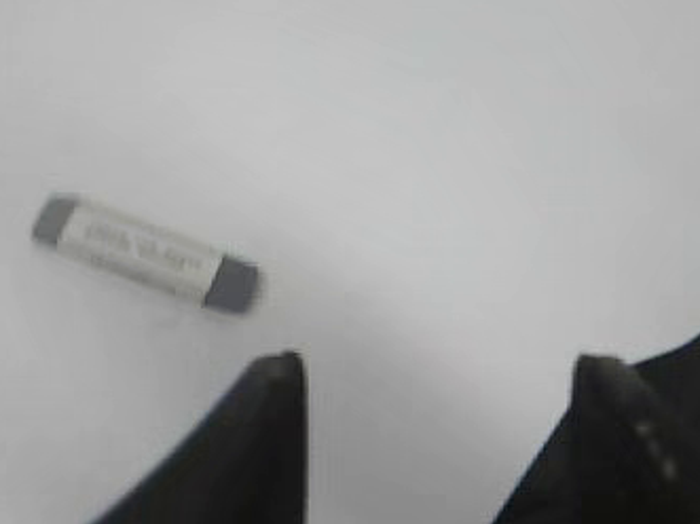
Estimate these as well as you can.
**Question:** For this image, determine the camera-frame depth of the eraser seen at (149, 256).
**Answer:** 29.7 centimeters

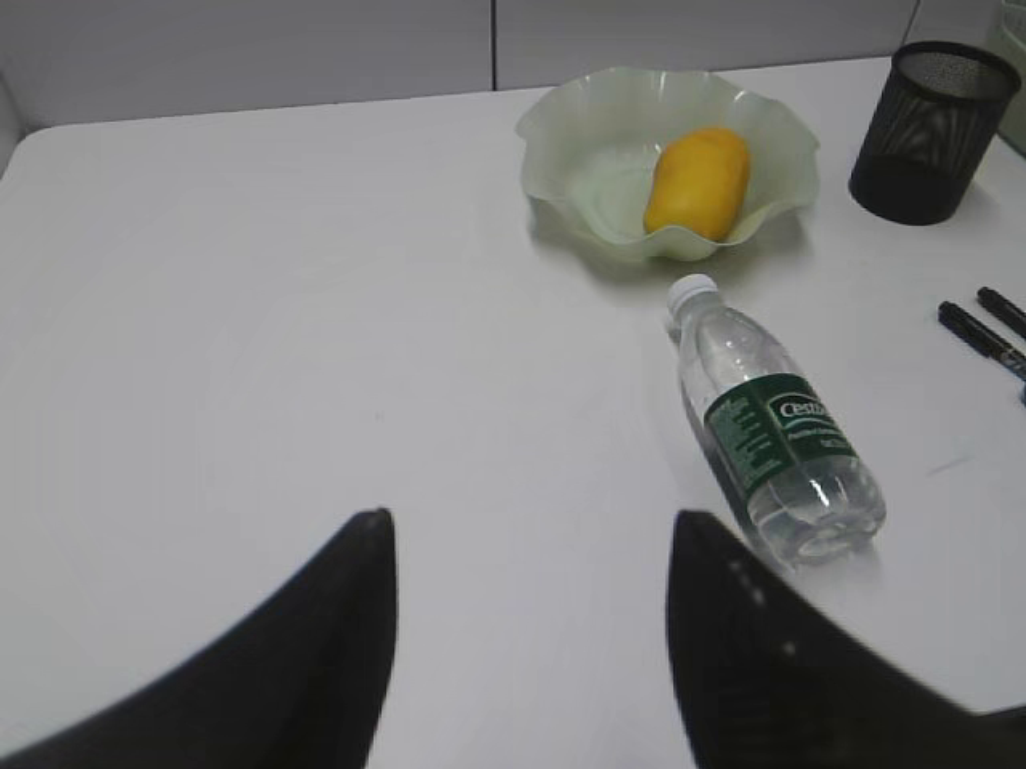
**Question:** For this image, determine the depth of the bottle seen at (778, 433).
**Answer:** 38.1 centimeters

